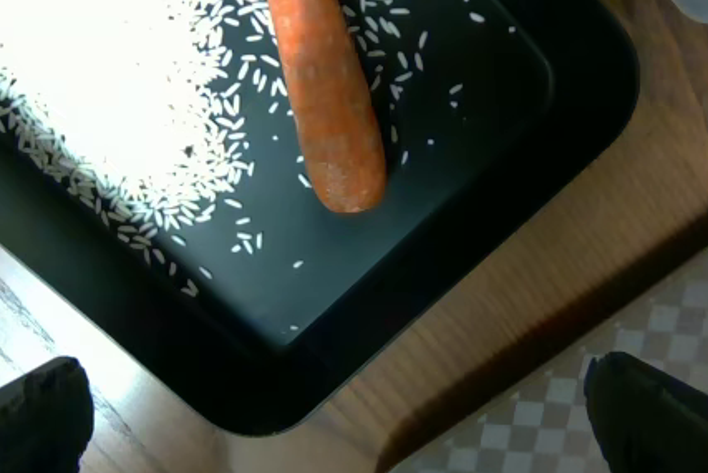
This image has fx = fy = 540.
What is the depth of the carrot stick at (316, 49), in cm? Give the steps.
Physical size ≈ 2.4 cm
Edge pixels: (280, 58), (351, 41)
Apparent size = sqrt((351 - 280)^2 + (58 - 41)^2) = 73 px
Depth = focal length * physical size / apparent size = 540 * 2.4 / 73 = 17.8 cm
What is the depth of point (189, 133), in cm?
20.2
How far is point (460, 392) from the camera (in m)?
0.234
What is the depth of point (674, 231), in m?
0.224
